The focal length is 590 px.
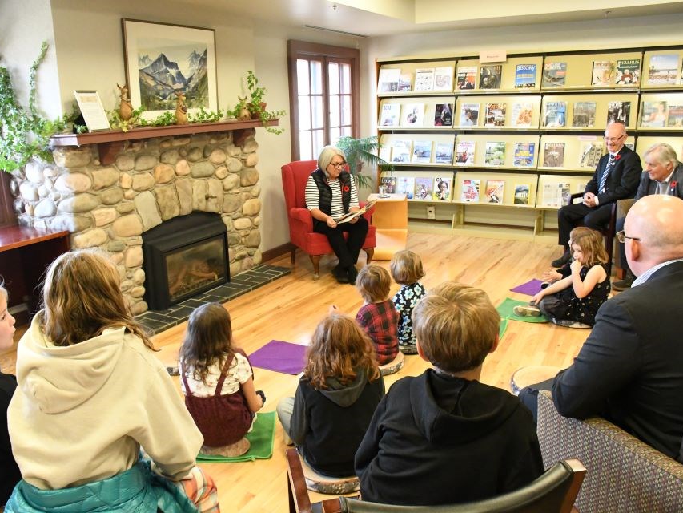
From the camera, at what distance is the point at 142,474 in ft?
4.87

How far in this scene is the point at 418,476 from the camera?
1.26 meters

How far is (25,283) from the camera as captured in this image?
4020 millimetres

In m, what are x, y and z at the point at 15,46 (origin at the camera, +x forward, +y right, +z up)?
(3.59, -2.02, 1.30)

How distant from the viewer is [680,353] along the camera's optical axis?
1504mm

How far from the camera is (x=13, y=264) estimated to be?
394cm

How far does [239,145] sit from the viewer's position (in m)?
5.03

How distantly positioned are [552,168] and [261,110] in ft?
10.2

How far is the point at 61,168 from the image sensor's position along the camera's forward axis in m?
3.64

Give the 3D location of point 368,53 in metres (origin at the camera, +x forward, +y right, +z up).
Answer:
(7.12, 0.33, 2.46)

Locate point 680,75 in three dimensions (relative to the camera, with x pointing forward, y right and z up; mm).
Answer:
(5488, 3126, 1663)

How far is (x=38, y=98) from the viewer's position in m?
3.61

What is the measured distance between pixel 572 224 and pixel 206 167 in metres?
3.27

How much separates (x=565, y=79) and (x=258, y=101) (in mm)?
3158

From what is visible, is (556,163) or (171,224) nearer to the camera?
(171,224)

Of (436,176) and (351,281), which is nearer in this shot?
(351,281)

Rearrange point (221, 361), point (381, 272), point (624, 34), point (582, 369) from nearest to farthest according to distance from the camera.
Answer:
point (582, 369)
point (221, 361)
point (381, 272)
point (624, 34)

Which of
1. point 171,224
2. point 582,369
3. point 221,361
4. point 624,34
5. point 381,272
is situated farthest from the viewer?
point 624,34

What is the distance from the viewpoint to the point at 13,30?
356cm

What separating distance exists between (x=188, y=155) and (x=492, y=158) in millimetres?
3412

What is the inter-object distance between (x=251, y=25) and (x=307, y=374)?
3836mm

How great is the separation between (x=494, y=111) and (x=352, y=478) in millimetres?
4987

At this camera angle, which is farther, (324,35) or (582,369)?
(324,35)
